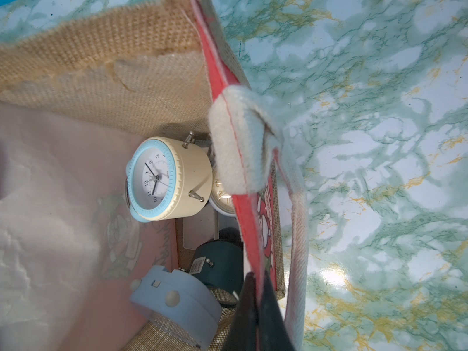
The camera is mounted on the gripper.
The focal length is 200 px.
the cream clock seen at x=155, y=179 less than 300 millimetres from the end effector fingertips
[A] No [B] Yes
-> [B]
